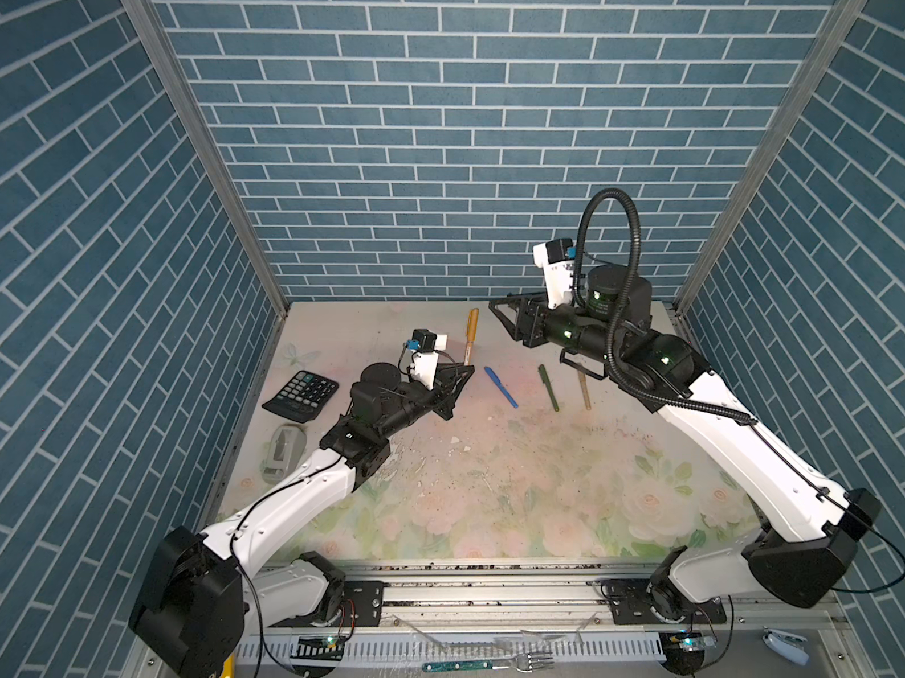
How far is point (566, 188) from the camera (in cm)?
98.7
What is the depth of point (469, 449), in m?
0.951
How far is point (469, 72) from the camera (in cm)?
80.1
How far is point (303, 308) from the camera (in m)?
1.234
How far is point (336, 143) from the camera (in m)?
0.905
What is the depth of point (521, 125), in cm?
87.3
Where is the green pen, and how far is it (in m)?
(543, 374), 1.073 m
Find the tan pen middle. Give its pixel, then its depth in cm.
(581, 371), 55.0 cm
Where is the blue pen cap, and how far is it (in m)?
(491, 374), 1.078 m
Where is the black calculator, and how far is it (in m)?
(302, 398), 1.007 m
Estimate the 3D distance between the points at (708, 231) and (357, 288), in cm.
96.3
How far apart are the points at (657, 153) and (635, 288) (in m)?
0.628
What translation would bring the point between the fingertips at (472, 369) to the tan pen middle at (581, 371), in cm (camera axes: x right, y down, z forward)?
14.1, -0.9, -19.7
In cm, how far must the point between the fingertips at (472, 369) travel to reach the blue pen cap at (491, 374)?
33.7
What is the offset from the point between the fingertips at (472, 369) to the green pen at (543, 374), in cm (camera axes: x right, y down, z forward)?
18.8, 3.5, 32.6
